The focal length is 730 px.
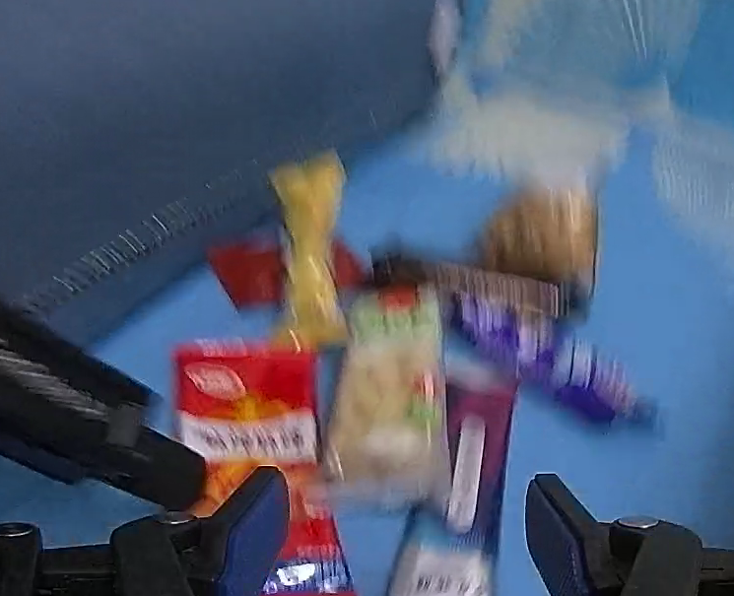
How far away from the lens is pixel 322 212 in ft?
1.241

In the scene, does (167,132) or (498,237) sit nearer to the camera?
(167,132)

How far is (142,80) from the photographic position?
0.317 metres

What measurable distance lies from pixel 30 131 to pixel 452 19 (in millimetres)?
423

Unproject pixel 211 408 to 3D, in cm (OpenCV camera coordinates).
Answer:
(-6.4, 4.5, 29.4)

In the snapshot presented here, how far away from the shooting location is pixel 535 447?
0.314 m

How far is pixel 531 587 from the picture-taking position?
250 millimetres

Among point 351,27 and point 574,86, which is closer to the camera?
point 351,27

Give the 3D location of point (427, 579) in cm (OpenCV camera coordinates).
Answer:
(2.0, 9.7, 24.0)

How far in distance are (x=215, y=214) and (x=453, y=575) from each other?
0.243 m

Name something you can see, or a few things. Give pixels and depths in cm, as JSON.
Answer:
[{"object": "silver-blue sachet", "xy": [442, 590], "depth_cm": 23.8}]

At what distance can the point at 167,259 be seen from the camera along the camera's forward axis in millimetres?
376

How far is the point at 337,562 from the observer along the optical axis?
236 millimetres

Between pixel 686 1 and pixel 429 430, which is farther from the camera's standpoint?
pixel 686 1

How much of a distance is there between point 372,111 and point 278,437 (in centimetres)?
31.8

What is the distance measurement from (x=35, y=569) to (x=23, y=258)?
23.3 cm

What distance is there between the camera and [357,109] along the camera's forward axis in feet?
1.675

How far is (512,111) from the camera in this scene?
628mm
